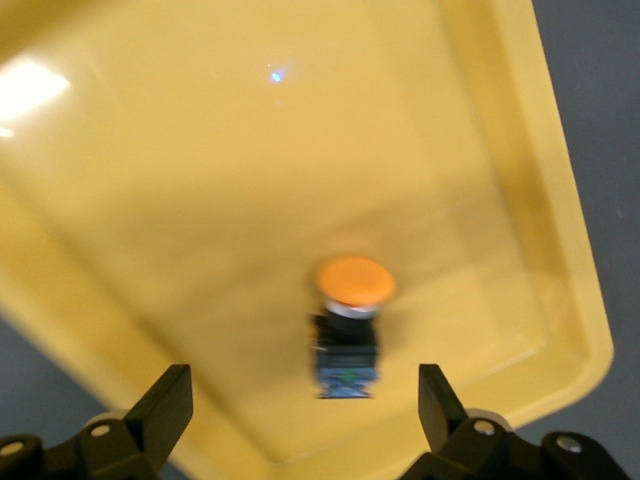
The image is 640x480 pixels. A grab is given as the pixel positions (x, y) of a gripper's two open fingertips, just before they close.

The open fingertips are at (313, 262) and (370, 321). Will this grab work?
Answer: No

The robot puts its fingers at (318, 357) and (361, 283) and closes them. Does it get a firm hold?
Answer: No

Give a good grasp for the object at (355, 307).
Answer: [[293, 317], [389, 319]]

